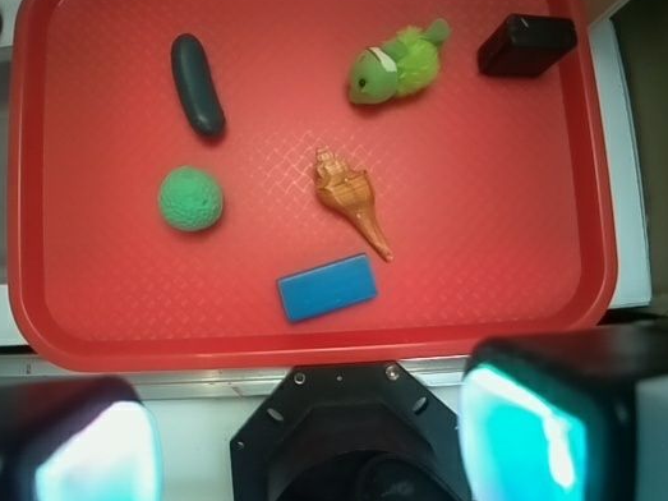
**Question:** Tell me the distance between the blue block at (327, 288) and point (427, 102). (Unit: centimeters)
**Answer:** Roughly 15.0 centimeters

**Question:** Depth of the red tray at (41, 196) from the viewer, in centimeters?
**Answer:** Roughly 27.5 centimeters

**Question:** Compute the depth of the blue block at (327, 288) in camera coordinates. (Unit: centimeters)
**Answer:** Roughly 27.5 centimeters

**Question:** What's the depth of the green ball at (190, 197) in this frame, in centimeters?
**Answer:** Roughly 25.0 centimeters

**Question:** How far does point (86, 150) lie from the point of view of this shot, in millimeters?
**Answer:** Roughly 281 millimeters

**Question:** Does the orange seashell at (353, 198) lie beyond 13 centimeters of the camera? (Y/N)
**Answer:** Y

